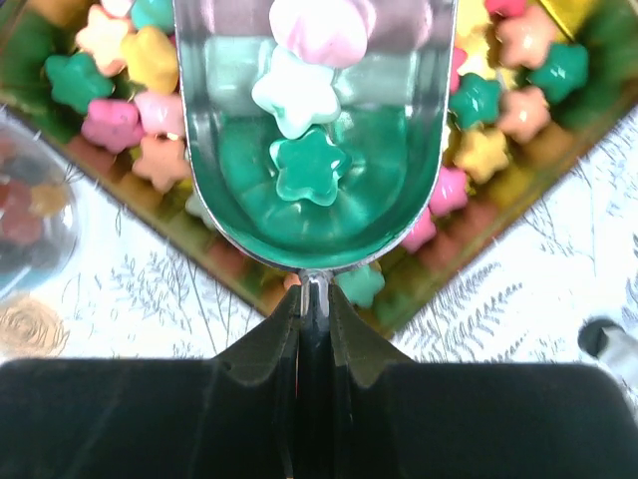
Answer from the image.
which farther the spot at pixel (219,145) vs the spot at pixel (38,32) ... The spot at pixel (38,32).
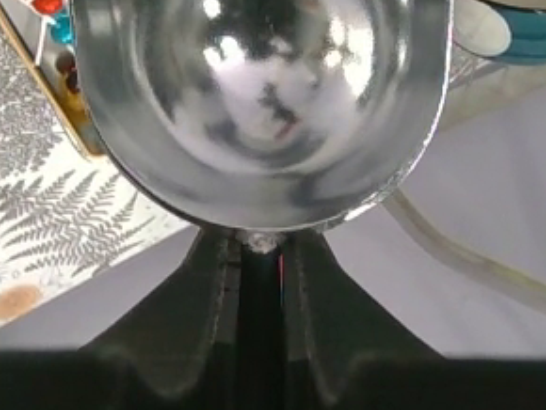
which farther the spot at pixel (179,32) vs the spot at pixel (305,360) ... The spot at pixel (179,32).
